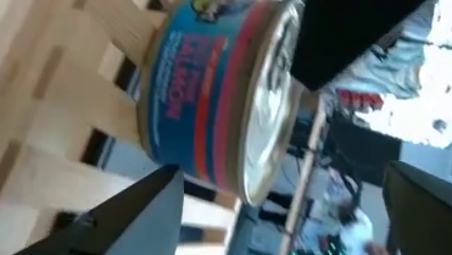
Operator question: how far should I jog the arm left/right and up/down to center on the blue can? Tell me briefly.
Correction is 1.9 cm to the left and 1.6 cm up.

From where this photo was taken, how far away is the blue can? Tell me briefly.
I'd estimate 13.5 cm.

